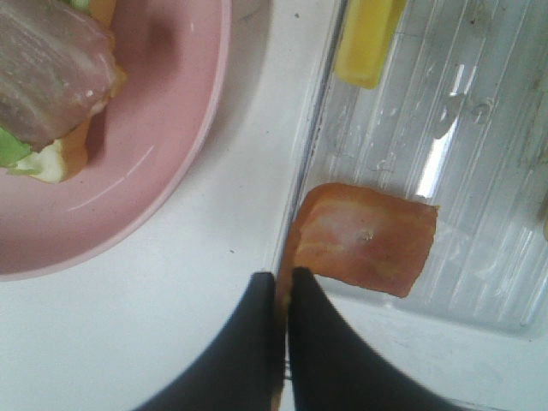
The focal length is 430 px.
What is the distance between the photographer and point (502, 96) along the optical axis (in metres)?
0.167

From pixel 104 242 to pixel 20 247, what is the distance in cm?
4.2

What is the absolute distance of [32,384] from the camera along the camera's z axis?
21.6cm

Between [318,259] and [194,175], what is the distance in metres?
0.063

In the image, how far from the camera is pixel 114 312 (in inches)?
7.97

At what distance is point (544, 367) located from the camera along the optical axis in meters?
0.199

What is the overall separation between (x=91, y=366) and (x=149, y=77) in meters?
0.144

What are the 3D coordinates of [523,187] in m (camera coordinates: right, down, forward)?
(0.102, -0.001, 0.177)

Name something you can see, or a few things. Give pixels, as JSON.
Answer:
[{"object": "yellow cheese square", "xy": [368, 44]}]

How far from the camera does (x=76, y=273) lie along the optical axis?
0.649 feet

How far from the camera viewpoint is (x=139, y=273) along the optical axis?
19.6cm

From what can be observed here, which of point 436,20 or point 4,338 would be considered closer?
point 436,20

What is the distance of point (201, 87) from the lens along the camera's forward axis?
0.152 meters

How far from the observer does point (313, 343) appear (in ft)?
0.281

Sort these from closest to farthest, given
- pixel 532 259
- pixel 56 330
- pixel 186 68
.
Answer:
pixel 186 68 → pixel 532 259 → pixel 56 330

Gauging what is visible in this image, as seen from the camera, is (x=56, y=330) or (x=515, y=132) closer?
(x=515, y=132)

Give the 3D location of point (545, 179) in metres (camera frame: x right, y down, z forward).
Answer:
(0.110, -0.005, 0.175)

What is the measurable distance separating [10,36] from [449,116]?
15.7cm
